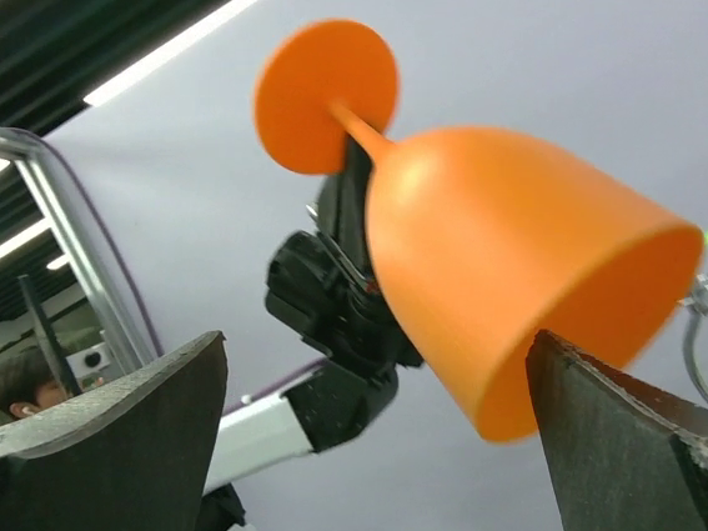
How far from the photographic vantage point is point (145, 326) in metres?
0.847

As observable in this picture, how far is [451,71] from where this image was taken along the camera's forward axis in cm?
75.7

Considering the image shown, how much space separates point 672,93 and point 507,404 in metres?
0.734

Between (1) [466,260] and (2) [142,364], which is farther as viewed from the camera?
(2) [142,364]

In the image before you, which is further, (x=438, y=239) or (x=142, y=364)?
(x=142, y=364)

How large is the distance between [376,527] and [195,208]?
0.547m

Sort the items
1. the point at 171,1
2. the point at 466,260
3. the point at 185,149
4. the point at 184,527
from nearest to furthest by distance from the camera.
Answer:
the point at 184,527
the point at 466,260
the point at 185,149
the point at 171,1

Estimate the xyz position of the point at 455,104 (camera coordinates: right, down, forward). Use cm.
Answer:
(14.3, -22.6, 75.7)

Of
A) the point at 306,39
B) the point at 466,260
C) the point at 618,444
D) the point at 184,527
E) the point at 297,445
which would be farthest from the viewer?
the point at 297,445

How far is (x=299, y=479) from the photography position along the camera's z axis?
0.803 m

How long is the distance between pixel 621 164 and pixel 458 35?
0.287 m

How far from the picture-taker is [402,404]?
2.541 ft

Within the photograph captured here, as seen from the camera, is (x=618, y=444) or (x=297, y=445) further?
(x=297, y=445)

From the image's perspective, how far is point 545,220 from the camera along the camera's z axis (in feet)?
0.458

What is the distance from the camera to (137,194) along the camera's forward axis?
84.3 centimetres

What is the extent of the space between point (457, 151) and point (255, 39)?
0.724 meters

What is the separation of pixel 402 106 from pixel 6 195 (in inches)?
121.27

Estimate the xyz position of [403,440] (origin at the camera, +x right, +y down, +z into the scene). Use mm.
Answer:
(74, 254, 775)

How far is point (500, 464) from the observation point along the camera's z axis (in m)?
0.752

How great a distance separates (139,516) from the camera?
96 millimetres

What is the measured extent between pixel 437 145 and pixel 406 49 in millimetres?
652

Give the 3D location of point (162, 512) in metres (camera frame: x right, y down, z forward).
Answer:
(-0.037, 0.048, 0.105)

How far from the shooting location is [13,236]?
3510 mm
